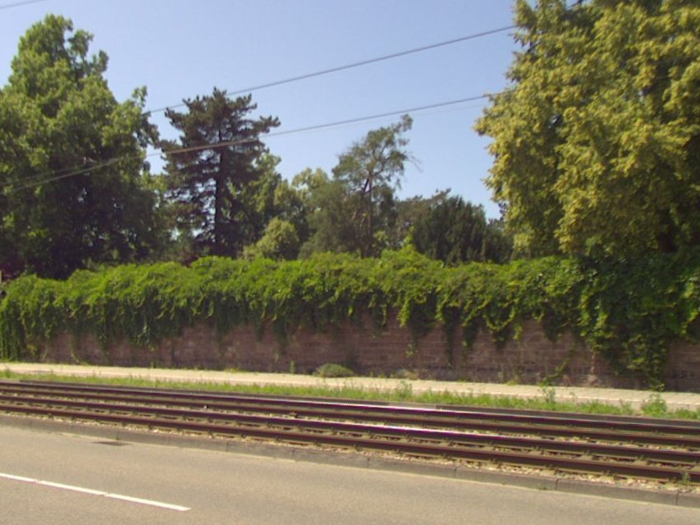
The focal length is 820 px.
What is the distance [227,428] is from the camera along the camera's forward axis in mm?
13726

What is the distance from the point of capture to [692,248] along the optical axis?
23.5 meters

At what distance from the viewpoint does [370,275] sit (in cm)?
2318

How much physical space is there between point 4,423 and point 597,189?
1367 cm

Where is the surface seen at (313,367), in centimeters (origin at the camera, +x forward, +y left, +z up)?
(2409, 112, -298)

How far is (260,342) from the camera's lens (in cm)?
2501

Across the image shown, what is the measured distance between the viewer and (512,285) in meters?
21.1

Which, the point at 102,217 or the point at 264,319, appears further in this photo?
the point at 102,217

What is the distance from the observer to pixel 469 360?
2178 centimetres

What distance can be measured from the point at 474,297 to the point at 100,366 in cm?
1421

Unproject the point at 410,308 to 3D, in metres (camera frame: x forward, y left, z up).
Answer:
(22.11, -1.51, -1.17)

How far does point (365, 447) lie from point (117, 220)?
29.1 metres

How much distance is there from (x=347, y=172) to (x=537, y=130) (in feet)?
123

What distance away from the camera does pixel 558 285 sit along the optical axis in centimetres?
2049

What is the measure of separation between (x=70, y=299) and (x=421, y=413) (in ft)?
56.3

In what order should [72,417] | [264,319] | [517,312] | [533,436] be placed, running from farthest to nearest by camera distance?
[264,319], [517,312], [72,417], [533,436]

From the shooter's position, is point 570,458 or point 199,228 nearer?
point 570,458

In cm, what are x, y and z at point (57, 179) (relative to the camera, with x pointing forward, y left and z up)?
(3519, 1305, 367)

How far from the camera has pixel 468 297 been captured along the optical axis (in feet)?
70.8

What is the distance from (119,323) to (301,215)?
4813 centimetres

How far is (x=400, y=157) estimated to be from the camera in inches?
2343

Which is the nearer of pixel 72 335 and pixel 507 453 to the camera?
pixel 507 453

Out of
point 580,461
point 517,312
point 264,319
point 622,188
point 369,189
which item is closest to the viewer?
point 580,461
